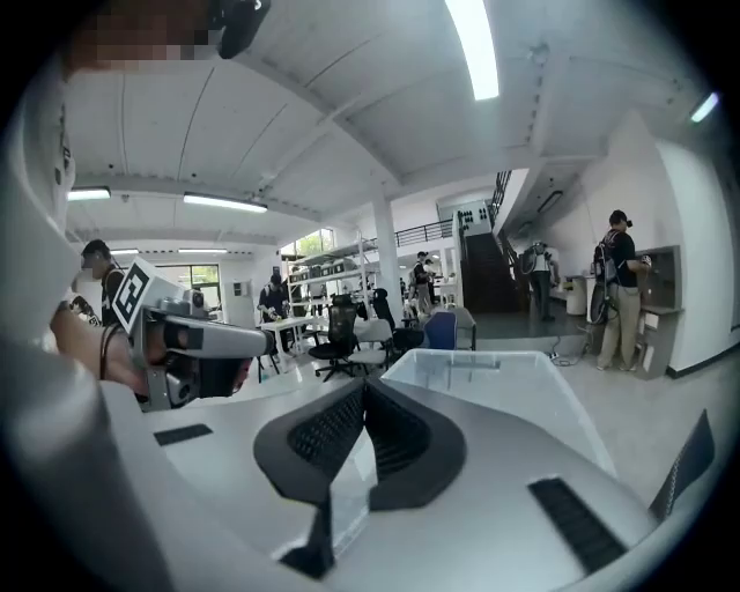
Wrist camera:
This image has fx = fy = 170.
**Determine whether the container seen at (487, 371) is located at a distance greater than 0.87 m from the camera. Answer yes or no.**
No

